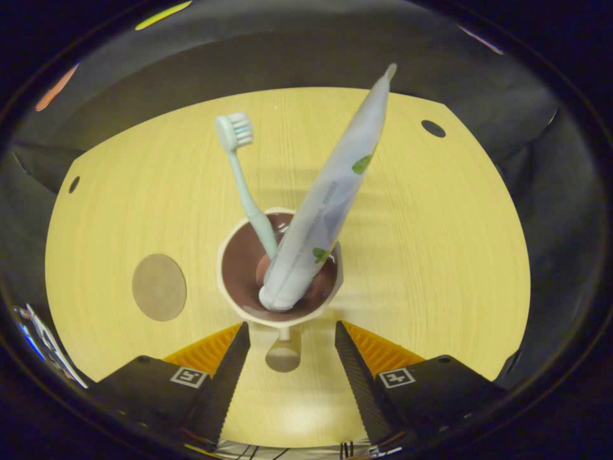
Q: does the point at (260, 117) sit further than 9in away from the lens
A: Yes.
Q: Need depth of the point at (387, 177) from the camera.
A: 10in.
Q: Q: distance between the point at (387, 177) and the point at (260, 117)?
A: 9in.
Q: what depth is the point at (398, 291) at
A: 8in.
